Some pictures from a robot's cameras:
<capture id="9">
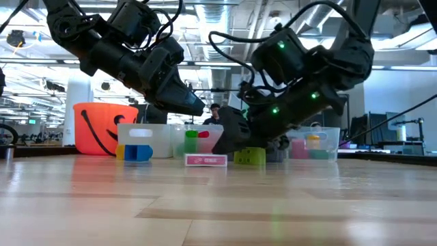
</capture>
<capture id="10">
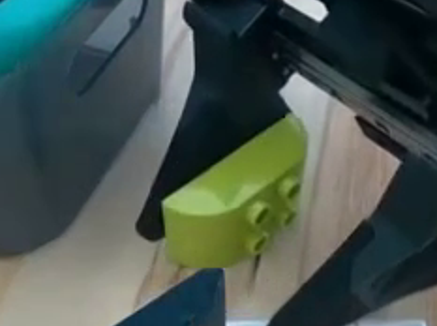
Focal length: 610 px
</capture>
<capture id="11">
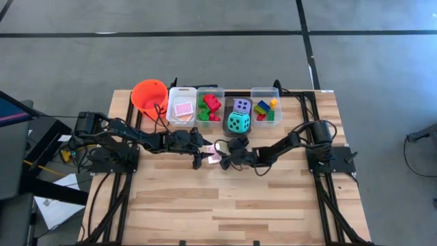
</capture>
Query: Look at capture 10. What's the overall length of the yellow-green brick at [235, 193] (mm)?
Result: 60 millimetres
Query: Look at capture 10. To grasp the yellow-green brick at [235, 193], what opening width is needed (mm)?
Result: 34 millimetres
